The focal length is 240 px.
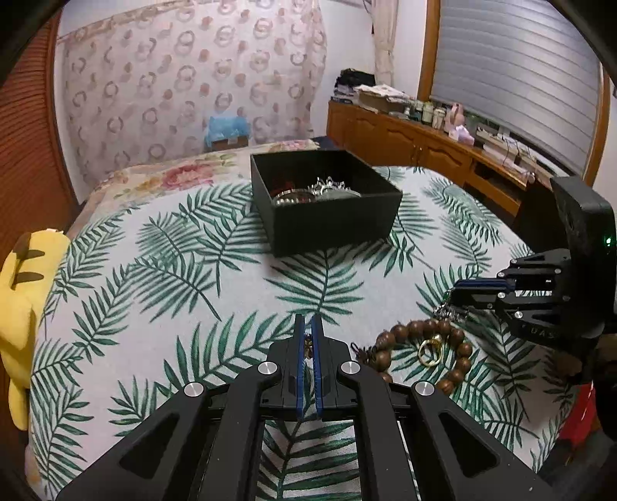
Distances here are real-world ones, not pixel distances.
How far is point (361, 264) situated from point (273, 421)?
153 millimetres

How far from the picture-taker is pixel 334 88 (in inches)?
71.53

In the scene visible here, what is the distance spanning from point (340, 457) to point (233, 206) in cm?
27.0

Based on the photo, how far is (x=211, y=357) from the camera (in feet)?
0.467

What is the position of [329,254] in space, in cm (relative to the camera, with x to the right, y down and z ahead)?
(2.1, -0.7, 22.3)

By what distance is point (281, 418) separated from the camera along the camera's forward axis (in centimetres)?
6.7

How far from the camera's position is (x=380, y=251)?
0.761 feet

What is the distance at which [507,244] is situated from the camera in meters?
0.272

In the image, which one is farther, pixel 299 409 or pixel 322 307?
pixel 322 307

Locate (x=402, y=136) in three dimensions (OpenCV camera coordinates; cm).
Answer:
(63.6, -85.3, 135.3)

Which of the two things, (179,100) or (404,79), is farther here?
(404,79)

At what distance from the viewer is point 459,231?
0.276 meters

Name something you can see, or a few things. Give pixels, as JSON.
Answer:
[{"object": "small green light", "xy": [609, 241]}]

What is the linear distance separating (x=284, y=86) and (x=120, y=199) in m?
1.628

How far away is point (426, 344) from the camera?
159 mm

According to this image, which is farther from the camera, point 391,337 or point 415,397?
point 391,337

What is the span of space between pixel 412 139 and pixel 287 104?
1.141 metres

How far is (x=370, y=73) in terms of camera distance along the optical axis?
5.470ft
